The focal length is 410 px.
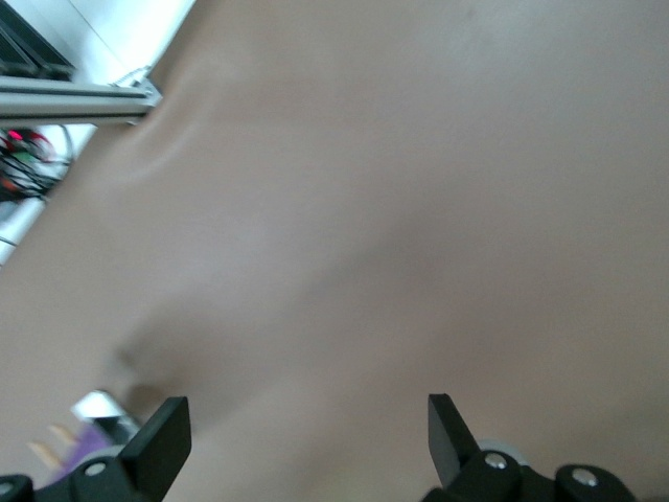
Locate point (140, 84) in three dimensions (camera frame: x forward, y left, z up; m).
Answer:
(0.624, 0.306, 0.262)

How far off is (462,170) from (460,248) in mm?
115

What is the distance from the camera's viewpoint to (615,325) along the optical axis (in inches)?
23.02

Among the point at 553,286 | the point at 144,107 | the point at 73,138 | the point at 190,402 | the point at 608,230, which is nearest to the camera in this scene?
the point at 608,230

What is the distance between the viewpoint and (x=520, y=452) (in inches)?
27.03

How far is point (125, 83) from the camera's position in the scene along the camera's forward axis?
62.3 cm

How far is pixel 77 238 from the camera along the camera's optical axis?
0.762m

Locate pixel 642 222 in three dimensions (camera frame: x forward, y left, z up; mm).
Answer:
(533, -406, 40)

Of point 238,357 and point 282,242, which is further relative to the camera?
point 238,357

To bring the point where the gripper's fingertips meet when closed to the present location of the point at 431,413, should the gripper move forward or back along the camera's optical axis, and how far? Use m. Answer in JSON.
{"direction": "back", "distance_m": 0.024}

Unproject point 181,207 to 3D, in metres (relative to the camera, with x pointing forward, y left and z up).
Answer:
(0.688, 0.265, 0.077)

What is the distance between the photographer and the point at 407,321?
66.1 centimetres

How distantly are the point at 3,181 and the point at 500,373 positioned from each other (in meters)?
0.917

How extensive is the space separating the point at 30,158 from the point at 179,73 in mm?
328

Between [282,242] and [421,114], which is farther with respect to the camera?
[282,242]

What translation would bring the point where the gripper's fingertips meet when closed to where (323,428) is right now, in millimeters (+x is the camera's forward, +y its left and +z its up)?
(608, 15, -277)

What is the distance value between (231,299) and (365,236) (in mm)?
273

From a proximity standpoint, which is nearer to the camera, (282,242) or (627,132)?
(627,132)

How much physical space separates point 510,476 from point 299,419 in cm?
74.2

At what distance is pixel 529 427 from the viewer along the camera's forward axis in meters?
0.670

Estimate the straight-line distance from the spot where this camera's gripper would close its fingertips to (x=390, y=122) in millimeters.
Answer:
478

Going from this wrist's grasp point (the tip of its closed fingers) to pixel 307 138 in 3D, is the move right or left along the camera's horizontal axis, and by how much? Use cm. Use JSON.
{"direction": "left", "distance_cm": 3.3}

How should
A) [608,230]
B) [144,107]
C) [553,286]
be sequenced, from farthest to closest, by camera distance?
[144,107] > [553,286] > [608,230]

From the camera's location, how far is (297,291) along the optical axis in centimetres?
68.8

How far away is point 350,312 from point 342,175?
227 millimetres

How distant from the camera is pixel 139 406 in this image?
2.863 feet

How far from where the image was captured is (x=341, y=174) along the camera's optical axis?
1.996ft
